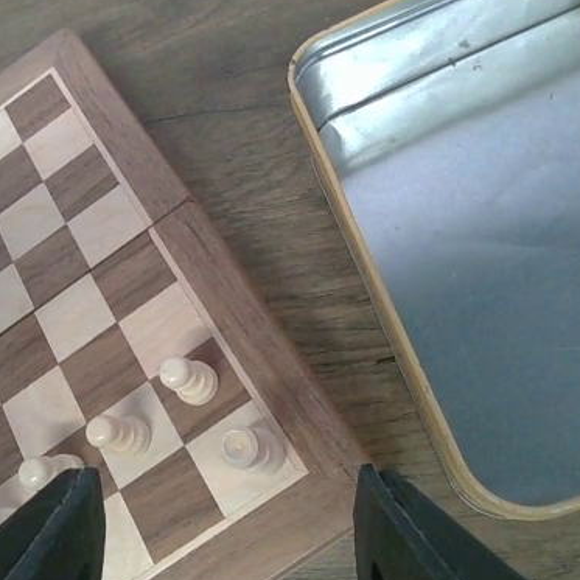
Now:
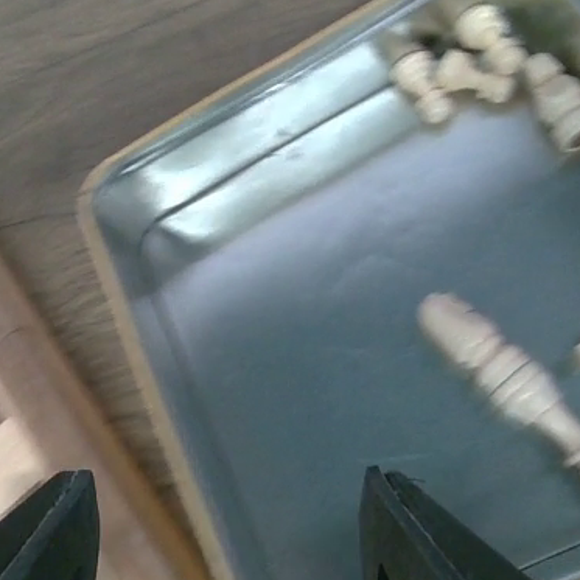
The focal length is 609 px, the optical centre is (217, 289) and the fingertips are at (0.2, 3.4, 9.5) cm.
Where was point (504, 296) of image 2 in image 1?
out of view
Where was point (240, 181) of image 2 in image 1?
[419, 86]
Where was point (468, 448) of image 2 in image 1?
out of view
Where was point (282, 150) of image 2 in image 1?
[463, 60]
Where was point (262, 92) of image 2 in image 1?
out of view
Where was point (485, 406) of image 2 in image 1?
out of view
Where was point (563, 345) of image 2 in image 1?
out of view
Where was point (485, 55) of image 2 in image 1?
out of view
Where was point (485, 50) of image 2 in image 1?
out of view
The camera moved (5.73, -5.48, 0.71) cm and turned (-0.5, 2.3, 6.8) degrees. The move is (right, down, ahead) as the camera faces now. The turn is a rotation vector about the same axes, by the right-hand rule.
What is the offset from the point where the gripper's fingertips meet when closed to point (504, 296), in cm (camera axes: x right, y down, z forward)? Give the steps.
Match in image 1: out of view, so can't triangulate
Depth ≈ 21.9 cm
Right of the camera = (x - centre x) · depth / focal length = (504 - 217) · 21.9 / 609 = 10.3 cm
Down from the camera = (y - centre y) · depth / focal length = (296 - 289) · 21.9 / 609 = 0.3 cm
Offset = (right, down, depth) - fingertips = (10.3, 0.3, 21.9) - (0.2, 3.4, 9.5) = (10.1, -3.1, 12.4) cm
Would closing now pinch that exact spot? no
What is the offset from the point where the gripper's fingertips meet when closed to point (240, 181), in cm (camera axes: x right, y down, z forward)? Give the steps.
Match in image 1: (419, 86)
Lens distortion: small
Corrected for the turn = (419, 86) rotated by (0.5, -2.3, -6.8) degrees = (367, 62)
Disparity in x = 367 - 240 = 127 px
Pixels from centre = 367 - 217 = 150 px
Depth = (focal length · move right - pixels from centre · move ahead) / disparity = (609 · 5.73 - 150 · 0.71) / 127 = (3489.57 - 106.5) / 127 = 3383.07 / 127 = 26.6 cm
Right of the camera = (x - centre x) · depth / focal length = (240 - 217) · 26.6 / 609 = 1.0 cm
Down from the camera = (y - centre y) · depth / focal length = (181 - 289) · 26.6 / 609 = -4.7 cm
Offset = (right, down, depth) - fingertips = (1.0, -4.7, 26.6) - (0.2, 3.4, 9.5) = (0.8, -8.1, 17.1) cm
Would closing now pinch that exact spot? no
